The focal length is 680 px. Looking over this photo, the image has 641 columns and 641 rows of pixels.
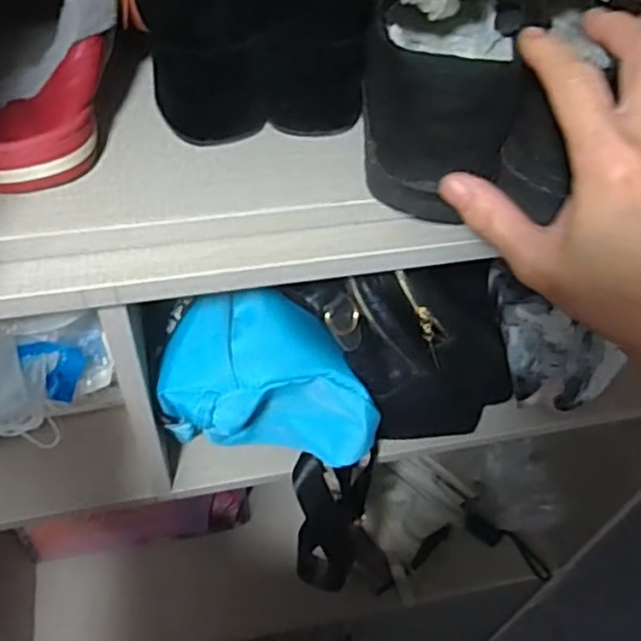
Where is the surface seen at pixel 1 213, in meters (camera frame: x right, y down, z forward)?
(-0.169, -0.057, 0.360)

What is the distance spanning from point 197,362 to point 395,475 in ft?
2.069

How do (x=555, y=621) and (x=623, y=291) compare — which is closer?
(x=623, y=291)

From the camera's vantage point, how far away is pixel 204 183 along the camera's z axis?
1.256 feet

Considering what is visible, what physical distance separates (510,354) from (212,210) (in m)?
0.319

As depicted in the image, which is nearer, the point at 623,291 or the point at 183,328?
the point at 623,291

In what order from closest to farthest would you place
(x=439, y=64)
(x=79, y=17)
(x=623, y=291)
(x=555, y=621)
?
(x=623, y=291) < (x=439, y=64) < (x=79, y=17) < (x=555, y=621)

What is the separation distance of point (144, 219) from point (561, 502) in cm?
81.1

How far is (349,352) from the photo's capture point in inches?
19.45

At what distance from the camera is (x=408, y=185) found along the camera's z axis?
1.152ft

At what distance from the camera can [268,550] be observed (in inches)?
40.62

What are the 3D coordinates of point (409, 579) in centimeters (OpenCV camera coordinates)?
(13.4, 38.8, 101.8)

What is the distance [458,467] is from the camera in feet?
3.501

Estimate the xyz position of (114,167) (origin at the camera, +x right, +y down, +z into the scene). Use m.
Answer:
(-0.118, -0.087, 0.387)

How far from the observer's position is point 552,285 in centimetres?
30.0

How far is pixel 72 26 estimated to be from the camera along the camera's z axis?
1.201 feet

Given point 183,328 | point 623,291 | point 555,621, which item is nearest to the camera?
point 623,291

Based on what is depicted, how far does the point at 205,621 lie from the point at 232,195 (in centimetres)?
80.0

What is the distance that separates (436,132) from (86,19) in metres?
0.197

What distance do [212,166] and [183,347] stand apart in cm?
16.2

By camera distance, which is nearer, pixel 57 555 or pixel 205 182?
pixel 205 182

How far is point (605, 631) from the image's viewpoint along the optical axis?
5.235 feet

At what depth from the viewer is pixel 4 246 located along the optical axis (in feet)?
1.151
